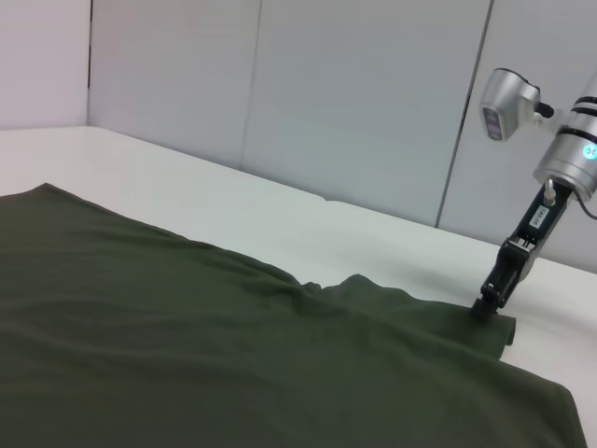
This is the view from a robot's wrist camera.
Tell me how far into the scene the point at (x=488, y=144) sits, measured from the camera.
(A) 82 cm (B) 55 cm
Answer:
(A) 82 cm
I'd like the distance from the camera to the point at (x=448, y=41).
(A) 40 cm (B) 166 cm (C) 82 cm
Answer:
(C) 82 cm
what is distance of the point at (x=23, y=433) to the camera
(A) 34 cm (B) 51 cm
Answer:
(A) 34 cm
Estimate depth: the point at (x=180, y=109).
(A) 108 cm (B) 161 cm (C) 242 cm
Answer:
(A) 108 cm
Give me the range from the camera to the point at (x=25, y=284).
(A) 81 cm (B) 51 cm
Answer:
(B) 51 cm
Determine whether the point at (x=400, y=129) is positioned farther from the camera than the point at (x=91, y=59).
(A) Yes (B) No
Answer:
(B) No
Between the point at (x=488, y=144) and the point at (x=400, y=129), what's the distance?
(A) 28 cm (B) 13 cm (C) 6 cm
Answer:
(B) 13 cm
